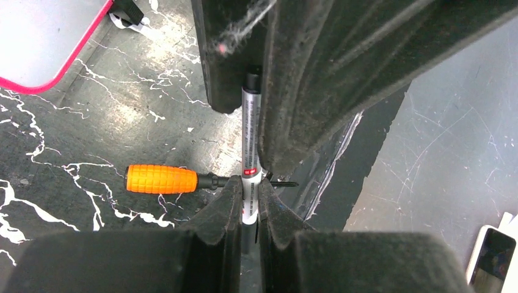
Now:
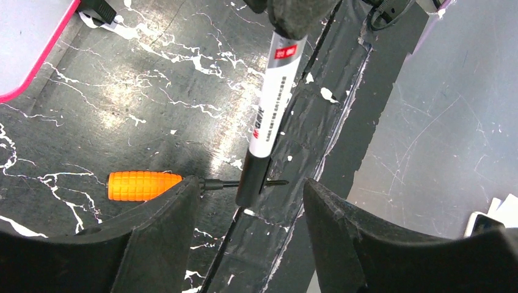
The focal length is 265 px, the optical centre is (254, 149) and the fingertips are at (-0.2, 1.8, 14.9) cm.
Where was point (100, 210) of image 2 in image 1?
[117, 200]
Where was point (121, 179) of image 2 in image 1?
[139, 171]
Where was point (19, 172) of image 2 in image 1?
[45, 160]
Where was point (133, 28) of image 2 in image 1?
[158, 30]
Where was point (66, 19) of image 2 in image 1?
[98, 20]
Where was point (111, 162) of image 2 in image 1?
[130, 155]
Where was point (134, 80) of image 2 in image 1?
[156, 78]
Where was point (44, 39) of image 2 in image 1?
[77, 37]
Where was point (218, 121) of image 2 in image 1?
[234, 121]
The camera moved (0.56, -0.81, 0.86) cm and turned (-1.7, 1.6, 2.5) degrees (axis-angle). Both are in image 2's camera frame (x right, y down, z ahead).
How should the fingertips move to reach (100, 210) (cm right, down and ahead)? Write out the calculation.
Match in image 1: (117, 200)
Lens distortion: small
With the camera's turn undone = (117, 200) rotated by (1.7, -1.6, -2.5) degrees = (111, 199)
Shift in x = 111 - 100 = 11 px
Pixels from centre = 111 - 254 = -143 px
Depth = (focal length · move right - pixels from centre · move ahead) / shift = (265 · 0.56 - (-143) · 0.86) / 11 = (148.4 - (-122.98)) / 11 = 271.38 / 11 = 24.7 cm
Right of the camera ≈ -14.6 cm
Down from the camera ≈ 5.8 cm
Offset = (right, down, depth) - fingertips = (-14.6, 5.8, 24.7) - (-0.2, 1.8, 14.9) = (-14.4, 4.0, 9.8) cm
If I closed now, would that point be between the fingertips? no
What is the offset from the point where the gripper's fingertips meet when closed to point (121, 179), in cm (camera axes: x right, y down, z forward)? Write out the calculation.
Match in image 1: (139, 171)
Lens distortion: small, but the parallax is too slight for a reliable depth
Depth by eye ≈ 22.5 cm
Right of the camera = (x - centre x) · depth / focal length = (121 - 254) · 22.5 / 265 = -11.3 cm
Down from the camera = (y - centre y) · depth / focal length = (179 - 149) · 22.5 / 265 = 2.5 cm
Offset = (right, down, depth) - fingertips = (-11.3, 2.5, 22.5) - (-0.2, 1.8, 14.9) = (-11.1, 0.7, 7.6) cm
If I closed now, would that point be between the fingertips? no
